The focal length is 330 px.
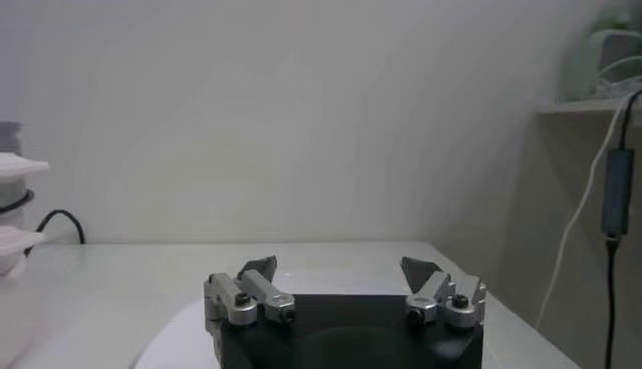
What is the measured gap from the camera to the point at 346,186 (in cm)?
64.8

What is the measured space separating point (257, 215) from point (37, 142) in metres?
0.395

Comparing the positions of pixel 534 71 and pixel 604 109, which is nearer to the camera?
pixel 604 109

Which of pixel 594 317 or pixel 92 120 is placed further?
pixel 594 317

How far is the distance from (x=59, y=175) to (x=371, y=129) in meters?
0.570

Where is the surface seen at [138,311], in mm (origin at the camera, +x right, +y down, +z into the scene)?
(-229, 154, 402)

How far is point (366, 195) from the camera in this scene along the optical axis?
65.7 centimetres

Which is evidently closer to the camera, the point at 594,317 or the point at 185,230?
the point at 185,230

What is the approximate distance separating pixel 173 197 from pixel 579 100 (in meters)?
0.789

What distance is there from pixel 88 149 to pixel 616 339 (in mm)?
1239

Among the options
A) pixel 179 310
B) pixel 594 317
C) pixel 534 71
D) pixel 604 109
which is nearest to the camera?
pixel 179 310

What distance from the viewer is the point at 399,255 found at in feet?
2.012

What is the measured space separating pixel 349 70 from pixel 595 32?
50.4cm

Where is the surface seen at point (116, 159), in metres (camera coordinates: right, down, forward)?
(-0.371, -0.047, 0.582)

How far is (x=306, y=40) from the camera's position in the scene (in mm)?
585

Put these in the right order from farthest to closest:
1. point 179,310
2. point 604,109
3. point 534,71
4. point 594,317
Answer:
point 594,317 → point 534,71 → point 604,109 → point 179,310

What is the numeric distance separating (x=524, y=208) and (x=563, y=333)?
13.74 inches

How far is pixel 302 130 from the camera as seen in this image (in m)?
0.614

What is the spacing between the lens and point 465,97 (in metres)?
0.650

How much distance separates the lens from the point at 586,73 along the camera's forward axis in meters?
0.620

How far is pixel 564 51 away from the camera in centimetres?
66.1

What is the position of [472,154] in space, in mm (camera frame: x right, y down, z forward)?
(306, -64, 676)

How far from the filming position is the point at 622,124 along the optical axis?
0.488 meters
